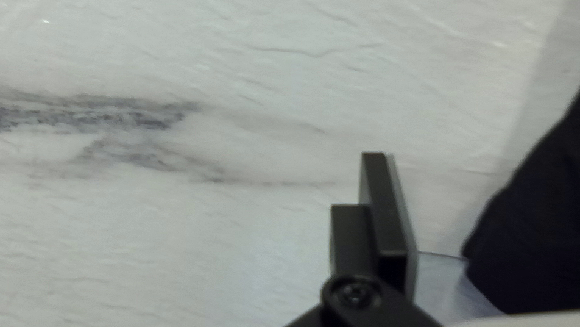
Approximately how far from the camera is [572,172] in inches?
7.65

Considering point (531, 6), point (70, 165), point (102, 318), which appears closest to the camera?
point (531, 6)

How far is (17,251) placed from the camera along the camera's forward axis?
21.3 cm

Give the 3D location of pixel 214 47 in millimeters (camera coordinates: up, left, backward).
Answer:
(33, 22, -185)

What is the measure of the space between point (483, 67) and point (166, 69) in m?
0.092

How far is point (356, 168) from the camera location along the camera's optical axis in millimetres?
198

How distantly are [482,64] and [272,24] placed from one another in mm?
61

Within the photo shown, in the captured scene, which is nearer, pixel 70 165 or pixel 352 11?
pixel 352 11

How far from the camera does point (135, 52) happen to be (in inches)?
7.33

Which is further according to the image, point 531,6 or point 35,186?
point 35,186

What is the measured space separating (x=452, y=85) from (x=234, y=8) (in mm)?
67

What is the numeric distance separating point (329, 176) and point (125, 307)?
3.34 inches

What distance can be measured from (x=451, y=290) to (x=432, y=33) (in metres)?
0.086

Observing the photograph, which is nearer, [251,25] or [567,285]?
[251,25]

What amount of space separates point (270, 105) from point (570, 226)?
0.335 ft

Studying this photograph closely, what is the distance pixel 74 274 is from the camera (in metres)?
0.215

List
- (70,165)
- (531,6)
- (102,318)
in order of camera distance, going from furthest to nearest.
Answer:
(102,318) → (70,165) → (531,6)

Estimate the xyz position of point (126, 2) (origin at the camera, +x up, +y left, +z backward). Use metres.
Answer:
(0.045, 0.046, -0.181)

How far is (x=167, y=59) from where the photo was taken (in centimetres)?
18.7

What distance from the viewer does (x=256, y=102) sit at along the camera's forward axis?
191mm

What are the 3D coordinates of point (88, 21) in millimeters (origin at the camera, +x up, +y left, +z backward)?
(40, 57, -183)

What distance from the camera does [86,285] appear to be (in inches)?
8.54

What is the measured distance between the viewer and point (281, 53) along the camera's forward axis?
18.5 centimetres
